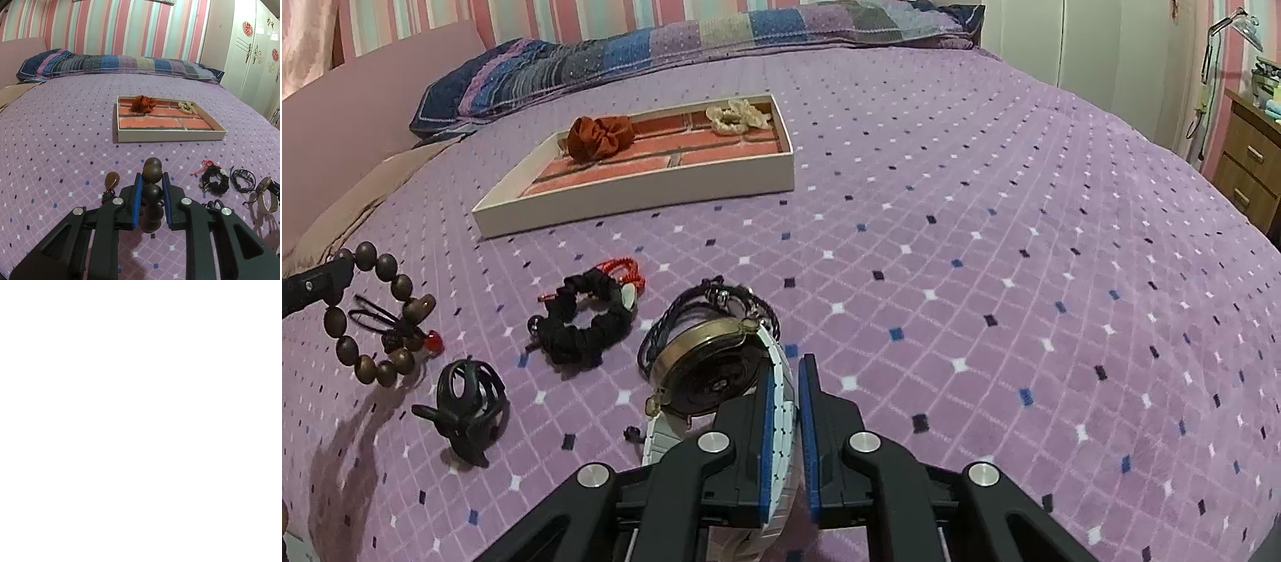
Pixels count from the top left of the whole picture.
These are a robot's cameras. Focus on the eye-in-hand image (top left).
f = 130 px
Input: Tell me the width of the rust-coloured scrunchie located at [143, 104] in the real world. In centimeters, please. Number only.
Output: 7.9
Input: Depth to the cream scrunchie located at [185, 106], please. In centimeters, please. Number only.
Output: 52.1
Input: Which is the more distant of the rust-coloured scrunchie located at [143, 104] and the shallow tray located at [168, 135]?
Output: rust-coloured scrunchie
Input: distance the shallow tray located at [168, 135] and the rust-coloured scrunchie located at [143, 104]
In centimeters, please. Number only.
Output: 16.4
